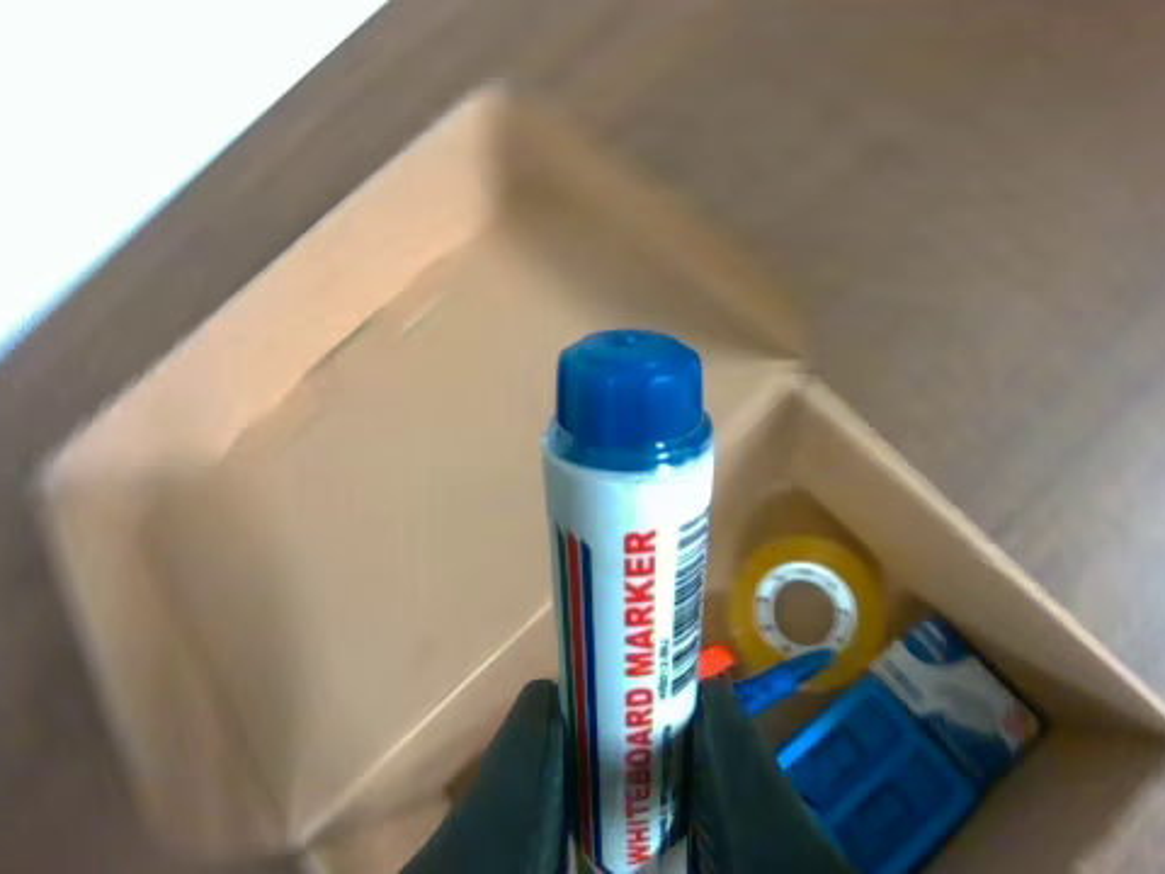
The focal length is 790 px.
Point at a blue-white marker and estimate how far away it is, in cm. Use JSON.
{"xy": [627, 440], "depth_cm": 6.4}
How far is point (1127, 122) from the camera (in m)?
0.34
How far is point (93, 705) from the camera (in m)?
0.33
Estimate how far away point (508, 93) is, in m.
0.39
